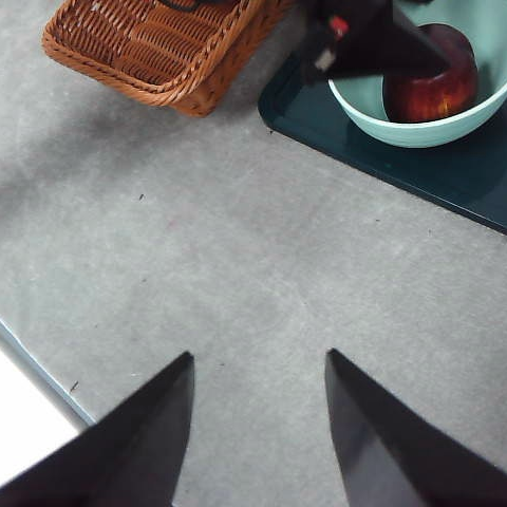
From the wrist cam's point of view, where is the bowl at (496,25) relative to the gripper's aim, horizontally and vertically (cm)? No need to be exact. 15 to the right, 10 up
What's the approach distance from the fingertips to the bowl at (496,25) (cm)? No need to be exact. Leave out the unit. 23
